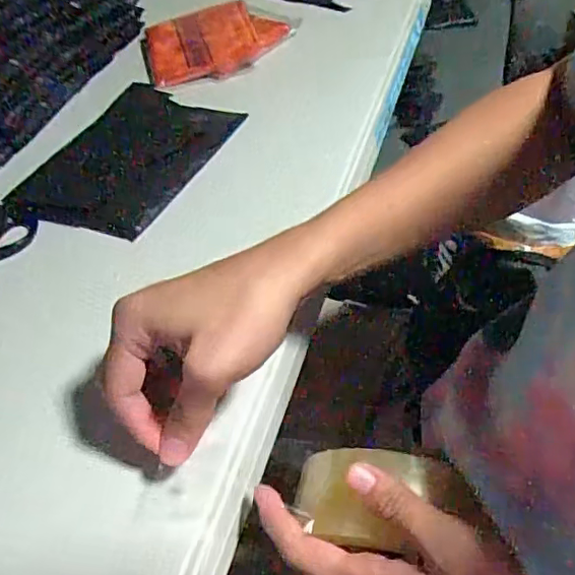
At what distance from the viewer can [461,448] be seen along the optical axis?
0.306 meters

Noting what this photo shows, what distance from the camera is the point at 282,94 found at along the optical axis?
25.33 inches

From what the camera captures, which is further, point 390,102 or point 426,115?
point 426,115

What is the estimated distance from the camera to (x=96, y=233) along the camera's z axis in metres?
0.479

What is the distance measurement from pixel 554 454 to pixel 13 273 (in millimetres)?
408

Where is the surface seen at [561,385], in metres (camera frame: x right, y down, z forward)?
(0.132, 0.047, 0.259)

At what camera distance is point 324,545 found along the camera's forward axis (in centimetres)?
28.4

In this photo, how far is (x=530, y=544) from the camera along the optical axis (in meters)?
0.239

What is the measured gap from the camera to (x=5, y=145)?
56.6 centimetres

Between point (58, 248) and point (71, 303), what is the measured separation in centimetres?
5.2

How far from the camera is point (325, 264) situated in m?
0.309

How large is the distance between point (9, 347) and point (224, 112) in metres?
0.302

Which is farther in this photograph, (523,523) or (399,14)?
(399,14)

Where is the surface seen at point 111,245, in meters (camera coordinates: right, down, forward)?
(-0.141, -0.033, 0.473)

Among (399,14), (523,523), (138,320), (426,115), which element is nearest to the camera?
(523,523)

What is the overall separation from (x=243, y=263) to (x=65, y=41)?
0.462 m

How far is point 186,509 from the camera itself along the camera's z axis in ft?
0.997

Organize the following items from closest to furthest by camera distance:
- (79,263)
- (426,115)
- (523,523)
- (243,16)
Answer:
(523,523), (79,263), (243,16), (426,115)

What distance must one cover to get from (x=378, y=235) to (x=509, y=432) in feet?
0.429

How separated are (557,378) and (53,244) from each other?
0.392 meters

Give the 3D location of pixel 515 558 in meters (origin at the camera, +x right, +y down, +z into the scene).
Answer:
(0.102, 0.122, 0.242)

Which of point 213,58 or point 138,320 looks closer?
point 138,320

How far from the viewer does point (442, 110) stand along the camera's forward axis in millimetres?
1174
